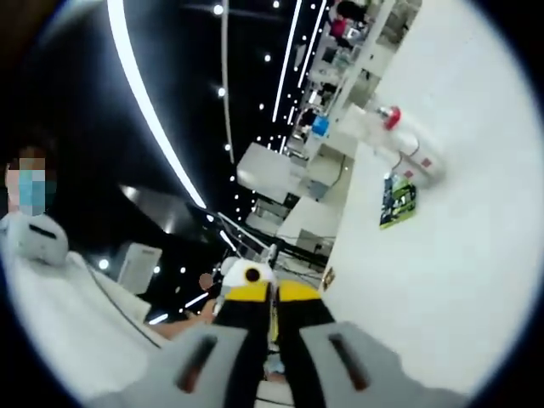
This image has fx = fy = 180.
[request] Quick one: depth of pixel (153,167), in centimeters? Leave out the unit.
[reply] 216.2
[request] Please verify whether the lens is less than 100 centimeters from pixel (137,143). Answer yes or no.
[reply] no
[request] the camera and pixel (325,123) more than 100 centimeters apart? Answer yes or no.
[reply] yes
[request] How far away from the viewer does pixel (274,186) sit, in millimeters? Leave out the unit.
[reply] 4786
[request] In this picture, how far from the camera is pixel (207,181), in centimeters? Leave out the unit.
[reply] 400.8
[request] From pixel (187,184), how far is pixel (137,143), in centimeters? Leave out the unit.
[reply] 123.2
